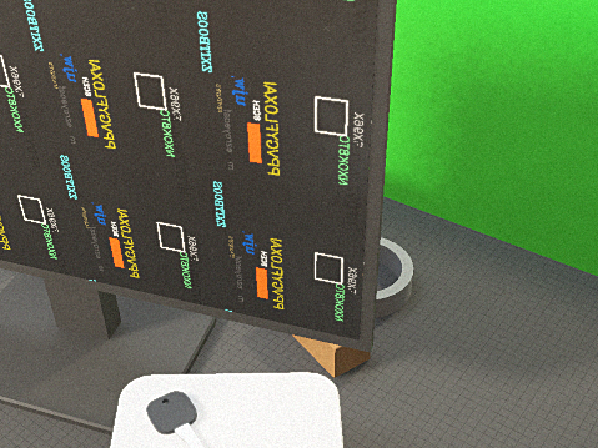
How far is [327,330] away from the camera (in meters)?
0.61

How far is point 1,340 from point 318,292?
32.3cm

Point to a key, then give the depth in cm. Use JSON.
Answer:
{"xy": [179, 422], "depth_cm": 43.0}

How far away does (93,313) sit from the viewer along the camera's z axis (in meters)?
0.71

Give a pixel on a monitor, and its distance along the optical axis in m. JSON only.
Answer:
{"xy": [89, 141], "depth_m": 0.575}

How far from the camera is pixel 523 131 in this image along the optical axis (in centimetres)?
108.6

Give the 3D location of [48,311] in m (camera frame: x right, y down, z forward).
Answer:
(-0.240, 0.084, 0.757)

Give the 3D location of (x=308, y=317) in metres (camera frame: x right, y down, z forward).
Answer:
(0.008, 0.071, 0.613)

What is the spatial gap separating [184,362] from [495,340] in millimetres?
279

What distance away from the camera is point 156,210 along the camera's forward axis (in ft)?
1.95

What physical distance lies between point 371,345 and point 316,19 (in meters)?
0.26

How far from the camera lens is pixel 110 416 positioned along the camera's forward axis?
0.66 meters

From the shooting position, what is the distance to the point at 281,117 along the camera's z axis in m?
0.51

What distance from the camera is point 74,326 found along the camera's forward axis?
73.1 centimetres

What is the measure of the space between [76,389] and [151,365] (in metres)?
0.07

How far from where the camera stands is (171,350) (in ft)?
2.35
